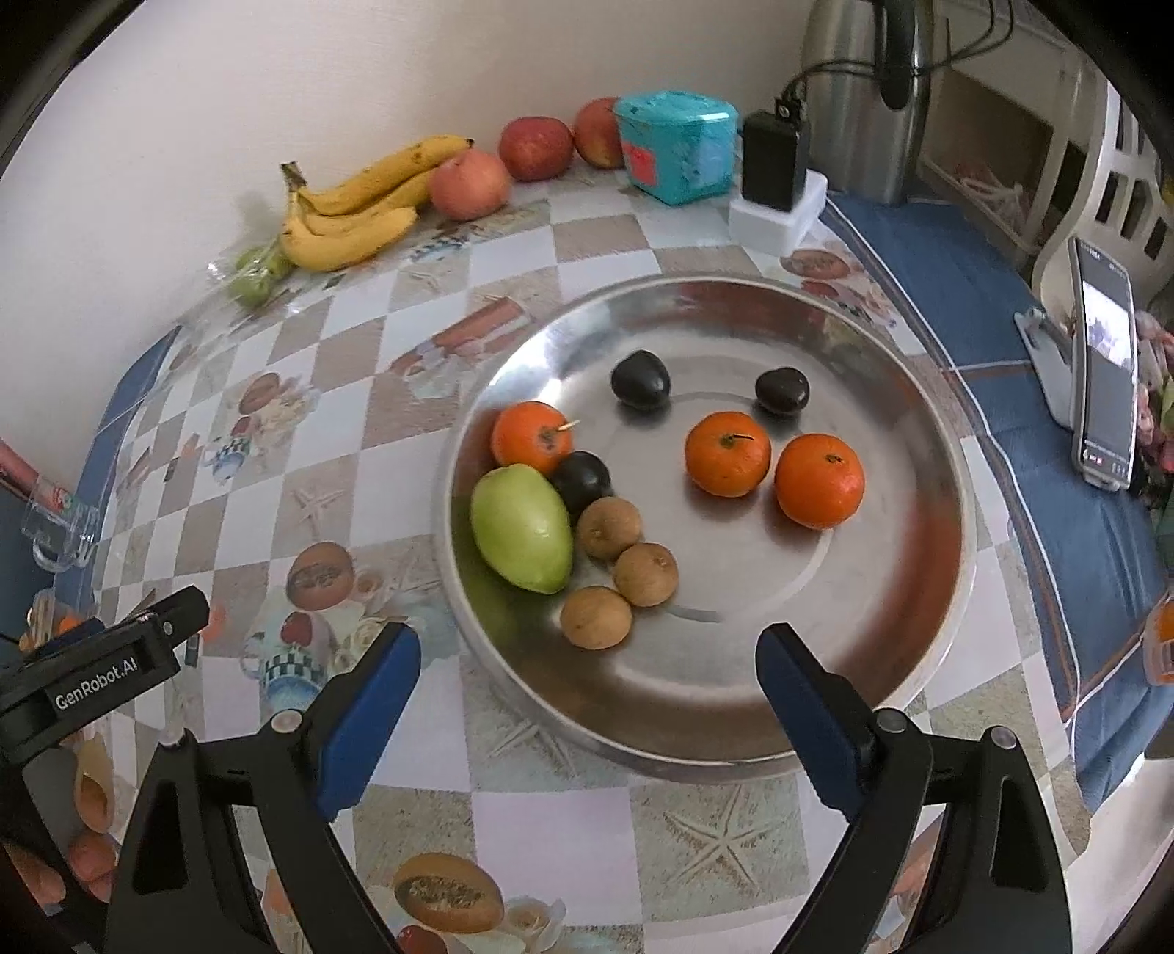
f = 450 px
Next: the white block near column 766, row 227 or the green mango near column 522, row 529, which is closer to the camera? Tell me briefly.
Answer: Should be the green mango.
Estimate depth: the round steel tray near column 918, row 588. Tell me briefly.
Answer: Its depth is about 14.7 centimetres.
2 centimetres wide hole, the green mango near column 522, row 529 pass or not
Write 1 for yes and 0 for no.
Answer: 0
